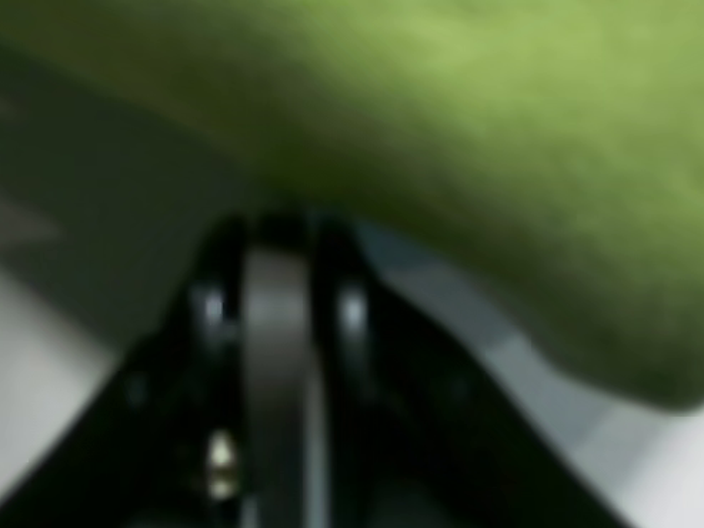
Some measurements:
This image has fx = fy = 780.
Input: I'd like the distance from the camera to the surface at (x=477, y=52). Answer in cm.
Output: I'd estimate 8.7 centimetres.
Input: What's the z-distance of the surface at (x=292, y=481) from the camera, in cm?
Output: It's roughly 9.5 centimetres from the lens.
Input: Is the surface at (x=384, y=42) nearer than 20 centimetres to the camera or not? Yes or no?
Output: Yes.
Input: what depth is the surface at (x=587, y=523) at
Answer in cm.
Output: The depth is 6.5 centimetres.
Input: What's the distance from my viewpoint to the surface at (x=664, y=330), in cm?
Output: The depth is 9.0 centimetres.
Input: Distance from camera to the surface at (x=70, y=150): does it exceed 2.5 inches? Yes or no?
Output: Yes.
